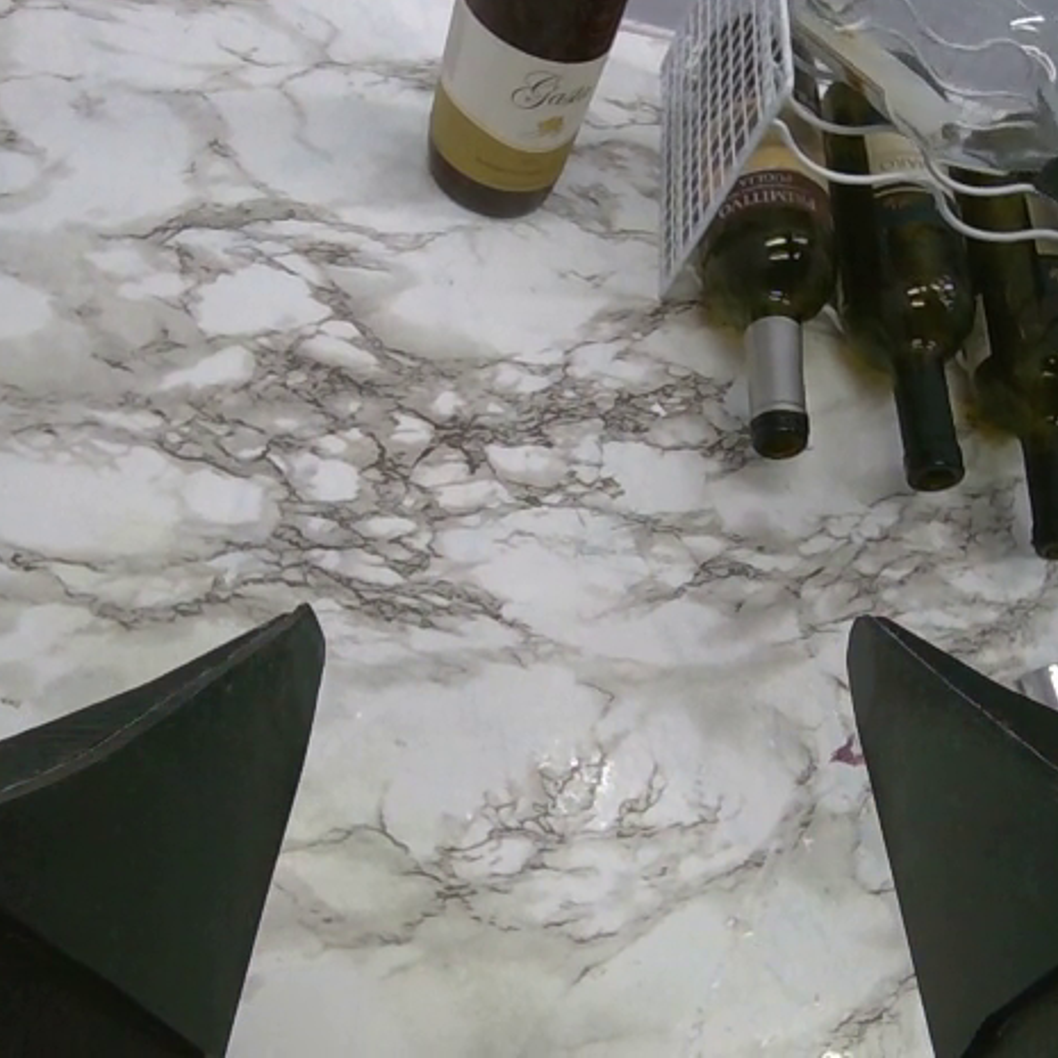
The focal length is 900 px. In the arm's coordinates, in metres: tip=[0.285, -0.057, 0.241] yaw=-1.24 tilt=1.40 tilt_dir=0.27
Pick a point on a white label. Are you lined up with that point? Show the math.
White label: pixel (529, 101)
Where the gripper would land if it went straight down: (399, 853)
Offset right in the picture ≈ 0.007 m
Offset up in the picture ≈ 0.323 m
Picture right, in the arm's axes = (cos(yaw), sin(yaw)) = (cos(-1.24), sin(-1.24)) = (0.325, -0.946)
Picture up, in the arm's axes = (-sin(yaw), cos(yaw)) = (0.946, 0.325)
Move = offset right × picture right + offset up × picture up = 0.007 × (0.325, -0.946) + 0.323 × (0.946, 0.325) = (0.308, 0.098) m
Goal = tip + move = (0.285, -0.057) + (0.308, 0.098) = (0.593, 0.041) m
Distance to move = √(0.308² + 0.098²) = 0.323 m
Lined up (within 0.02 m)? 0.323 ≥ 0.02, so no
